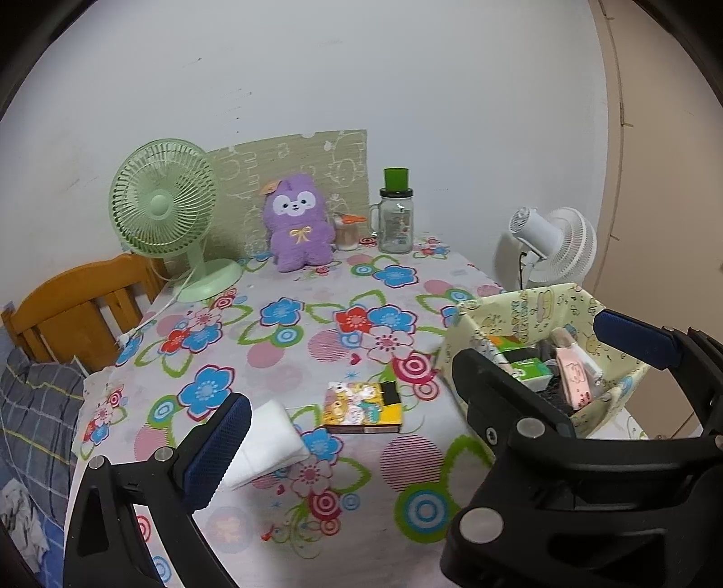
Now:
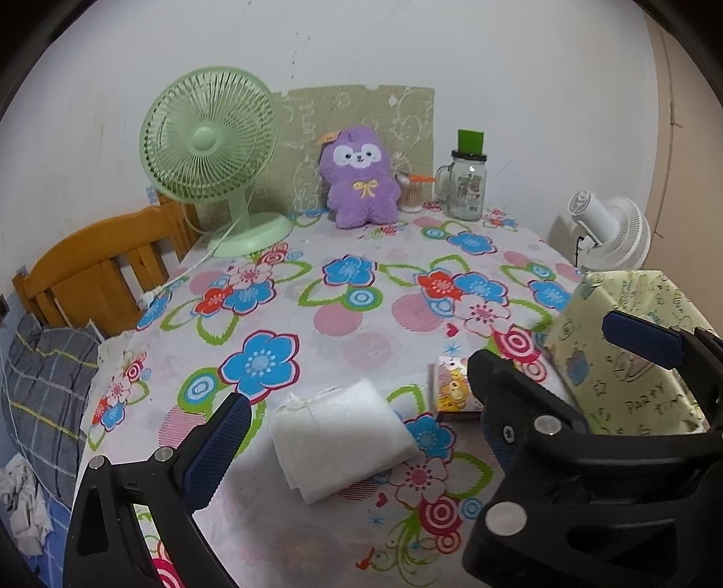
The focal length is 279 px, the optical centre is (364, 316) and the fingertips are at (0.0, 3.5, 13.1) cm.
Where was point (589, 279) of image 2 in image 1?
[458, 309]
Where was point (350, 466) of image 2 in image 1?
[259, 464]
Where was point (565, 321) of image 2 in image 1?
[447, 345]
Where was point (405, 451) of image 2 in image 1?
[298, 454]
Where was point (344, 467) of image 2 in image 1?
[254, 465]
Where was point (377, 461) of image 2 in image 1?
[278, 461]
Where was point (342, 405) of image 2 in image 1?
[255, 420]
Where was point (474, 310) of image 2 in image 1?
[379, 340]
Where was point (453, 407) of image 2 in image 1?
[334, 421]
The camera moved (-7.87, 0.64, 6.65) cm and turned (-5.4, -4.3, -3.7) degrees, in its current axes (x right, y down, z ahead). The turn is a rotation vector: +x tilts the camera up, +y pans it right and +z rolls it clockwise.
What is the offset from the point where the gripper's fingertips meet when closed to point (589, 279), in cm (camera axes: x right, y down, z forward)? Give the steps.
Match in image 1: (458, 309)
Lens distortion: too large to triangulate
Depth by eye ≈ 17.3 cm
Right of the camera ≈ 18.6 cm
Down from the camera ≈ -3.0 cm
From the fingertips = (right, down, depth) - fingertips = (18.6, -3.0, 17.3) - (0.0, 3.5, 13.1) = (18.6, -6.5, 4.2) cm
Between the fingers? no
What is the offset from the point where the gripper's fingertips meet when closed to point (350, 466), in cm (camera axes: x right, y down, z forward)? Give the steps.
Match in image 1: (259, 464)
Lens distortion: too large to triangulate
Depth by eye ≈ 16.2 cm
Right of the camera ≈ -0.9 cm
Down from the camera ≈ 9.7 cm
From the fingertips = (right, down, depth) - fingertips = (-0.9, 9.7, 16.2) - (0.0, 3.5, 13.1) = (-0.9, 6.2, 3.1) cm
Between the fingers? no
